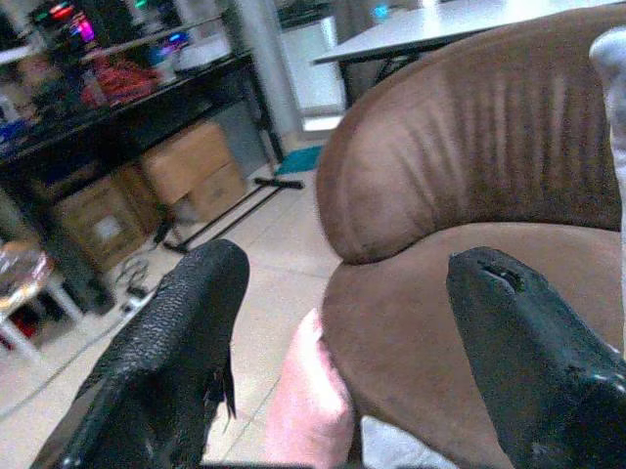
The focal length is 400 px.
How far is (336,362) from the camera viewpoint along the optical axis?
70.1 centimetres

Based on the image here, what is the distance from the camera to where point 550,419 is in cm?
6.3

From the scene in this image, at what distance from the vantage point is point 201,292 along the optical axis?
0.07 metres

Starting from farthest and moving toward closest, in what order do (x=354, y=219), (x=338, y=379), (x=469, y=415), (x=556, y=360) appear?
1. (x=354, y=219)
2. (x=338, y=379)
3. (x=469, y=415)
4. (x=556, y=360)

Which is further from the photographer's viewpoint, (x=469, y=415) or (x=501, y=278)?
(x=469, y=415)

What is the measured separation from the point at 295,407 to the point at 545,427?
28.27 inches

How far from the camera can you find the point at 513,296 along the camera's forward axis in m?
0.07

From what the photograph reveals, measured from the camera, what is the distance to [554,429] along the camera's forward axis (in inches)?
2.45

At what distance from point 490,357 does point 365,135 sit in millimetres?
761

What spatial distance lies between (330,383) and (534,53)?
0.72m

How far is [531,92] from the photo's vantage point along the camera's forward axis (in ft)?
2.48

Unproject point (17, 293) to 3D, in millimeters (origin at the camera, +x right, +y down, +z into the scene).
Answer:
(-1057, 208, 1398)

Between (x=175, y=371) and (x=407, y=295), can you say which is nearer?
(x=175, y=371)

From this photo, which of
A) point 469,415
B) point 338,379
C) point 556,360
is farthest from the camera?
point 338,379

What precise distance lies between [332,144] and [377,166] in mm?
107

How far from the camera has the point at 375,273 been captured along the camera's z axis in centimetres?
81.7

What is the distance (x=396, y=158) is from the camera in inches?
32.07

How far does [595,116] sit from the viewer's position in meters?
0.70

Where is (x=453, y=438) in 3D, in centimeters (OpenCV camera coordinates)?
(18.2, 27.3, 53.2)

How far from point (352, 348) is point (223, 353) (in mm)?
625

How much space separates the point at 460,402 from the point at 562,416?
21.54 inches

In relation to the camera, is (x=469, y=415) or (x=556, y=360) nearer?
(x=556, y=360)

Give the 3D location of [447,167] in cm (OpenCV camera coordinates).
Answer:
(27.4, -14.1, 83.9)
